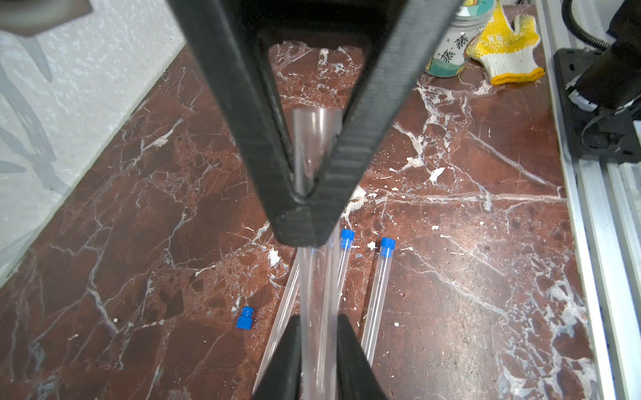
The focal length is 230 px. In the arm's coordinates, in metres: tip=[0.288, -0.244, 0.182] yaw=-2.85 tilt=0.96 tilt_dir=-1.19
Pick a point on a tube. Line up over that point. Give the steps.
Tube: pixel (388, 243)
Where the gripper would land: (320, 325)
Error right in the image ≈ 0.059 m
Error up in the image ≈ 0.079 m
Image right, in the arm's axes = (cos(yaw), sin(yaw)) = (cos(-2.85), sin(-2.85)) = (-0.958, -0.287)
Image up, in the arm's axes = (-sin(yaw), cos(yaw)) = (0.287, -0.958)
Move = error right × image right + error up × image up = 0.059 × (-0.958, -0.287) + 0.079 × (0.287, -0.958) = (-0.034, -0.093) m
New position = tip + move = (0.288, -0.244) + (-0.034, -0.093) = (0.254, -0.337) m
Length of the move = √((-0.034)² + (-0.093)²) = 0.099 m
Already lined up (within 0.02 m)? 0.099 ≥ 0.02, so no
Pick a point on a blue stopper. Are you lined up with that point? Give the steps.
Blue stopper: pixel (243, 324)
Where the gripper would land: (320, 325)
Error right in the image ≈ -0.105 m
Error up in the image ≈ 0.001 m
Image right, in the arm's axes = (cos(yaw), sin(yaw)) = (cos(-2.85), sin(-2.85)) = (-0.958, -0.287)
Image up, in the arm's axes = (-sin(yaw), cos(yaw)) = (0.287, -0.958)
Move = error right × image right + error up × image up = -0.105 × (-0.958, -0.287) + 0.001 × (0.287, -0.958) = (0.101, 0.029) m
New position = tip + move = (0.288, -0.244) + (0.101, 0.029) = (0.389, -0.215) m
Length of the move = √(0.101² + 0.029²) = 0.105 m
Lined up (within 0.02 m)? 0.105 ≥ 0.02, so no
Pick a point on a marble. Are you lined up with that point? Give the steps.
Marble: pixel (157, 252)
Where the gripper would land: (320, 325)
Error right in the image ≈ -0.247 m
Error up in the image ≈ 0.085 m
Image right, in the arm's axes = (cos(yaw), sin(yaw)) = (cos(-2.85), sin(-2.85)) = (-0.958, -0.287)
Image up, in the arm's axes = (-sin(yaw), cos(yaw)) = (0.287, -0.958)
Move = error right × image right + error up × image up = -0.247 × (-0.958, -0.287) + 0.085 × (0.287, -0.958) = (0.261, -0.011) m
New position = tip + move = (0.288, -0.244) + (0.261, -0.011) = (0.549, -0.255) m
Length of the move = √(0.261² + (-0.011)²) = 0.261 m
Lined up (within 0.02 m)? 0.261 ≥ 0.02, so no
